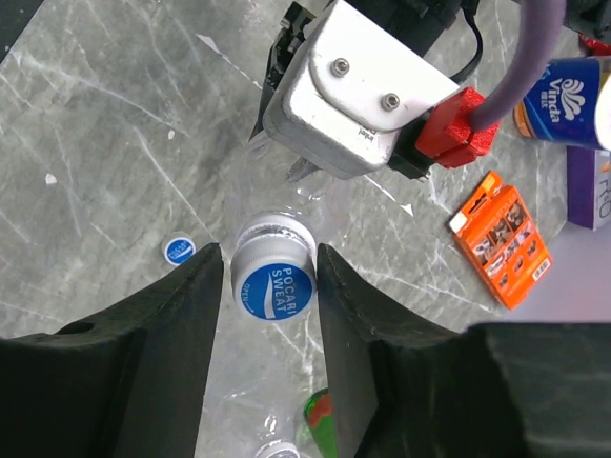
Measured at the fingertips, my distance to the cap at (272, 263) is 1.2 centimetres.
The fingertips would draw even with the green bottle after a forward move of 4.7 centimetres.
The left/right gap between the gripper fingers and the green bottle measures 4.9 centimetres to the right.
